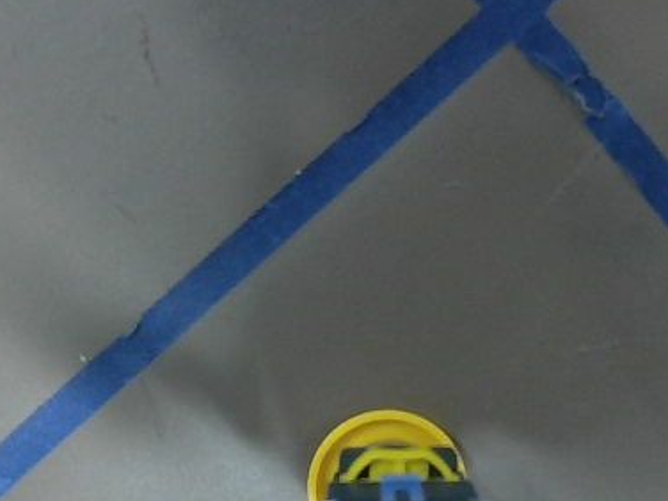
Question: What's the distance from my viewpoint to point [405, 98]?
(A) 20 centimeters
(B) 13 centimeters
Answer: (A)

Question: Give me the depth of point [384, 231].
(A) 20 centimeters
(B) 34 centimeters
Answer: (A)

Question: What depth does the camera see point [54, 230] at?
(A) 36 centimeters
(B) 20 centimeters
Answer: (B)

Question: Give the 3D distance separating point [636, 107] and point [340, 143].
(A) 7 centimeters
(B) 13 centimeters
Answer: (A)

